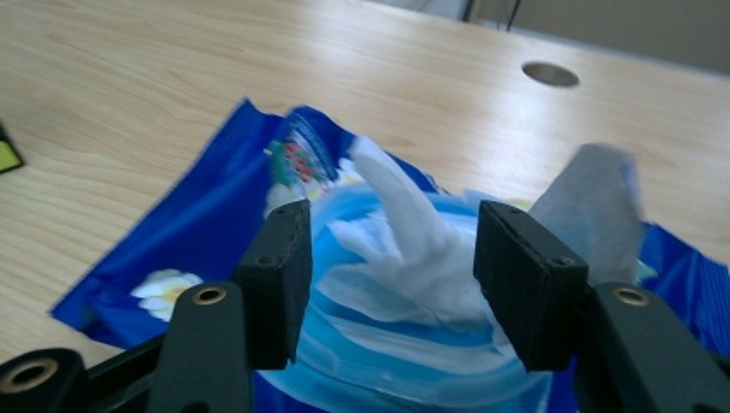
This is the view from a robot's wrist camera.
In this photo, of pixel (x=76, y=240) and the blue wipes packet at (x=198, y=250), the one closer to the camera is the blue wipes packet at (x=198, y=250).
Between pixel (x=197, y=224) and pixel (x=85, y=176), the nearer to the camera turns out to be pixel (x=197, y=224).
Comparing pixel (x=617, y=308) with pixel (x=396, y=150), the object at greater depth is pixel (x=396, y=150).
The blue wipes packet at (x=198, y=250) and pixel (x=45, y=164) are 13.9 centimetres apart.
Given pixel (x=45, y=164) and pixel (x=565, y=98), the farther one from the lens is pixel (x=565, y=98).
